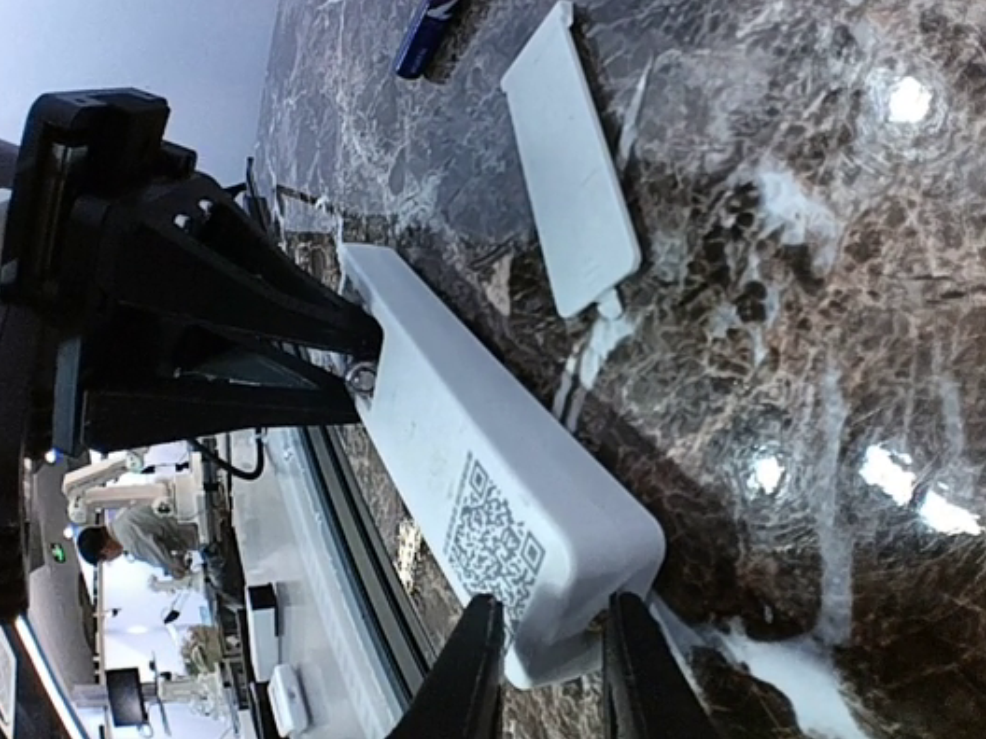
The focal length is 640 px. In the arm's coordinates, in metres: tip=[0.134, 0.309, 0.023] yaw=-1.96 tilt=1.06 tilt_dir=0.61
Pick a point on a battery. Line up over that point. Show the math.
Battery: at (436, 13)
Going straight down, the gripper lands at: (555, 621)
Error right in the picture ≈ -0.077 m
Error up in the picture ≈ 0.138 m
Picture right, in the arm's axes = (cos(yaw), sin(yaw)) = (cos(-1.96), sin(-1.96)) = (-0.379, -0.925)
Picture up, in the arm's axes = (-sin(yaw), cos(yaw)) = (0.925, -0.379)
Move = error right × picture right + error up × picture up = -0.077 × (-0.379, -0.925) + 0.138 × (0.925, -0.379) = (0.157, 0.019) m
Target = tip + move = (0.134, 0.309) + (0.157, 0.019) = (0.291, 0.328) m
Distance to move = √(0.157² + 0.019²) = 0.158 m
Lined up before moving (within 0.02 m)? 0.158 ≥ 0.02, so no
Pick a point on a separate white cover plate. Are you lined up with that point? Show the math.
Separate white cover plate: at (581, 215)
Going straight down, the gripper lands at: (555, 621)
Error right in the picture ≈ -0.012 m, after correcting for the viewing angle (in raw pixels, the point is right of the landing spot)
Error up in the picture ≈ 0.068 m
Picture right, in the arm's axes = (cos(yaw), sin(yaw)) = (cos(-1.96), sin(-1.96)) = (-0.379, -0.925)
Picture up, in the arm's axes = (-sin(yaw), cos(yaw)) = (0.925, -0.379)
Move = error right × picture right + error up × picture up = -0.012 × (-0.379, -0.925) + 0.068 × (0.925, -0.379) = (0.067, -0.015) m
Target = tip + move = (0.134, 0.309) + (0.067, -0.015) = (0.201, 0.294) m
Distance to move = √(0.067² + (-0.015)²) = 0.069 m
Lined up (within 0.02 m)? 0.069 ≥ 0.02, so no
